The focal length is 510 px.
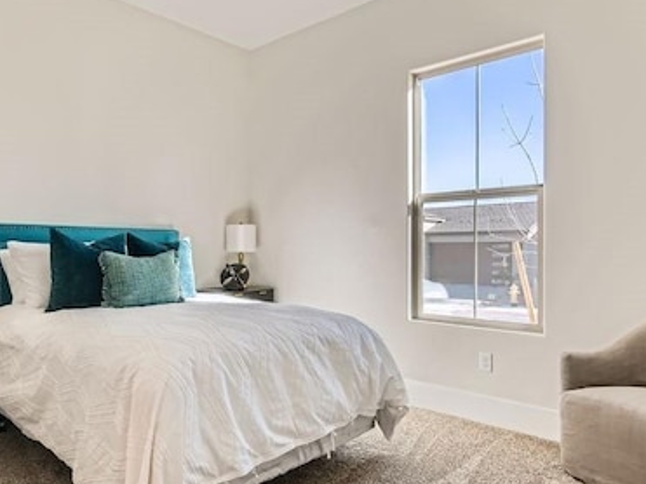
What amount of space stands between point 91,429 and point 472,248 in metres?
2.66

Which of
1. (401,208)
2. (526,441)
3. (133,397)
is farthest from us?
(401,208)

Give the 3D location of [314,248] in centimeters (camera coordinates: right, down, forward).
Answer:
(-10, 5, 428)

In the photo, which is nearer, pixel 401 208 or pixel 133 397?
pixel 133 397

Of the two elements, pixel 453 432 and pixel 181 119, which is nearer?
pixel 453 432

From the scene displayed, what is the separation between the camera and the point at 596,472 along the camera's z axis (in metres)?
2.42

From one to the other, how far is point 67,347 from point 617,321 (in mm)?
2810

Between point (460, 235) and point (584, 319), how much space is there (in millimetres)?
916

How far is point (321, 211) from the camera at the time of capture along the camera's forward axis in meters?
4.24

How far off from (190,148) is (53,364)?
260 centimetres

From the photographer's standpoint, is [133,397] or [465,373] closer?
[133,397]

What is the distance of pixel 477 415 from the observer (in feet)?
11.1

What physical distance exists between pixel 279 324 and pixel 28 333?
1.25 meters

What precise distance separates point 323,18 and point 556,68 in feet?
6.23

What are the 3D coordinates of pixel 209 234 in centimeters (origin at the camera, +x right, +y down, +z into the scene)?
(-103, -7, 445)

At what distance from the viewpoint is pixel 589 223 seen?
3.03 m

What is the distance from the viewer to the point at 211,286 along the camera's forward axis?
445 cm

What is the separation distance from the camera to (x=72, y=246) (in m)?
2.78

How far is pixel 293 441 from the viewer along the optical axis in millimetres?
2111

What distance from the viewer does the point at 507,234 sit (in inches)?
135

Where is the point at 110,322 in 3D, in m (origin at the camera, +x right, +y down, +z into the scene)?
(-1.00, 0.38, 2.25)

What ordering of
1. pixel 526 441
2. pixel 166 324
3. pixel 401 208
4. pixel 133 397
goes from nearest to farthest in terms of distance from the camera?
pixel 133 397, pixel 166 324, pixel 526 441, pixel 401 208

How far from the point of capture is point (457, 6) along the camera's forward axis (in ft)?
11.6
